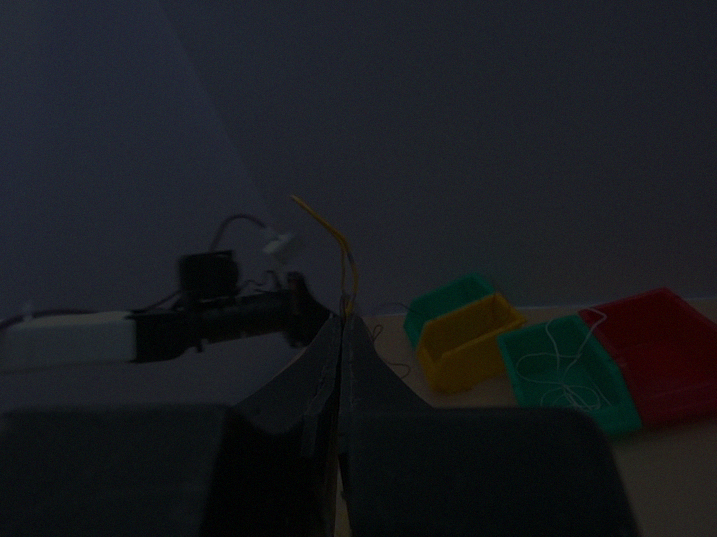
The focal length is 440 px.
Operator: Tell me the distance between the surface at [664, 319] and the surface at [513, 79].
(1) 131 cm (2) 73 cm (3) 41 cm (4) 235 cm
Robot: 3
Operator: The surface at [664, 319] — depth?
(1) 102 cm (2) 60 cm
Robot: 2
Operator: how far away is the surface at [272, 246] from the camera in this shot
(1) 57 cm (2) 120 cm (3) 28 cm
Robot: 1
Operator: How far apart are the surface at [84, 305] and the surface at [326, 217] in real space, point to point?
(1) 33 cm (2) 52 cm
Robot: 2
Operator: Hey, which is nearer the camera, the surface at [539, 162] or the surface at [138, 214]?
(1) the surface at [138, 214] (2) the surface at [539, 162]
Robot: 2
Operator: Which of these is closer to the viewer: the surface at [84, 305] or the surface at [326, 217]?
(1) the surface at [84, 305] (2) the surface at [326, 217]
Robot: 1
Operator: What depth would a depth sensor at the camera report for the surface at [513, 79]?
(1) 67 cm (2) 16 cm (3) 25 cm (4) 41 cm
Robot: 1
